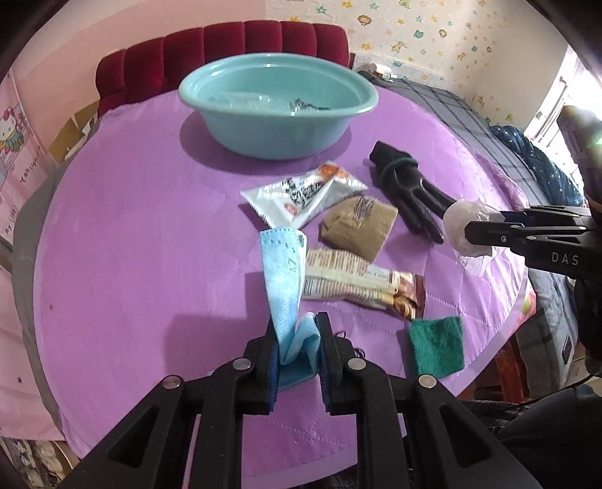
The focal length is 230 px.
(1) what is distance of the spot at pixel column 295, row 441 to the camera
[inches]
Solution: 5.9 in from the camera.
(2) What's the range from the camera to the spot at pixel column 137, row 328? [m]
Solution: Approximately 0.171 m.
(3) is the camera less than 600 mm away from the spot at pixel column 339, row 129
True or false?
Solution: True.
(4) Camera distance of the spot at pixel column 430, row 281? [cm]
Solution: Close to 22.9 cm.
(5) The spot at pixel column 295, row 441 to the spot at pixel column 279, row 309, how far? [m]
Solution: Straight line: 0.136 m.
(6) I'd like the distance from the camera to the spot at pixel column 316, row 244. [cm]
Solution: The depth is 23.3 cm.
